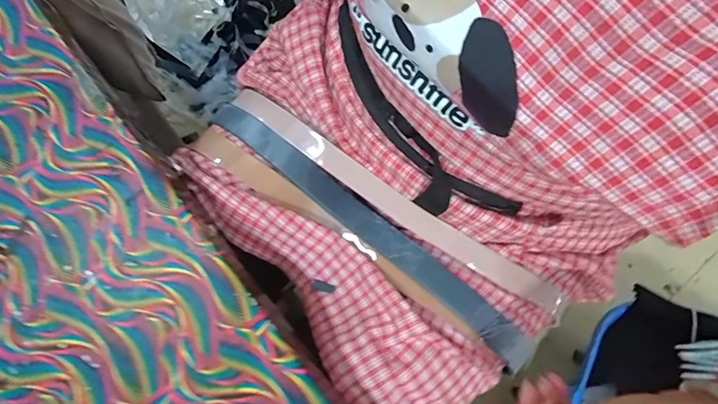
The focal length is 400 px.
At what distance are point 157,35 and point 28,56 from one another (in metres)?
0.909

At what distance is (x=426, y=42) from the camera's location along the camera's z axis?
0.199 m

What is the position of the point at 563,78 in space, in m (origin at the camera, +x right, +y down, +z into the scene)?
(0.084, -0.051, 0.167)

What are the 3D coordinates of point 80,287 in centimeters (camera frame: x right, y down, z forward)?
(-20.0, 6.2, 29.1)

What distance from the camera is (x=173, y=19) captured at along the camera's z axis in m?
1.140

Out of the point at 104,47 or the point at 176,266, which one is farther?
the point at 104,47

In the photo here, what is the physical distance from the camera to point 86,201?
0.305 metres

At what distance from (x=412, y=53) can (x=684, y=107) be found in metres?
0.120

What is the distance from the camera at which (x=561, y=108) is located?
17.3cm

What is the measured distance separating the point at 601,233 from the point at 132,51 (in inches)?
24.62

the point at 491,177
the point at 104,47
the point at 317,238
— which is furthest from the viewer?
the point at 104,47

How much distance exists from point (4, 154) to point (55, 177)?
4.6 centimetres

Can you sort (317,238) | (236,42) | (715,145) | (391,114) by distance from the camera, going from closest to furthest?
1. (715,145)
2. (391,114)
3. (317,238)
4. (236,42)

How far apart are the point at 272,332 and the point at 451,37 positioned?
0.726 feet

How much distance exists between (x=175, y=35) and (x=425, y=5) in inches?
45.54

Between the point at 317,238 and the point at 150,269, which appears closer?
the point at 150,269

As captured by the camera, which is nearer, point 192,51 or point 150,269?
point 150,269

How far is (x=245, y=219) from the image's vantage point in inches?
14.26

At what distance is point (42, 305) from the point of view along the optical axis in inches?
11.25

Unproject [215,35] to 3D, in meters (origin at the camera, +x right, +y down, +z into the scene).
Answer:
(-0.394, -0.457, 1.108)

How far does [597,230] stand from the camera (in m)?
0.333

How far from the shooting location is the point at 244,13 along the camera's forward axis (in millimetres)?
1059

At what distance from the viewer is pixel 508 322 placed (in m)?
0.353
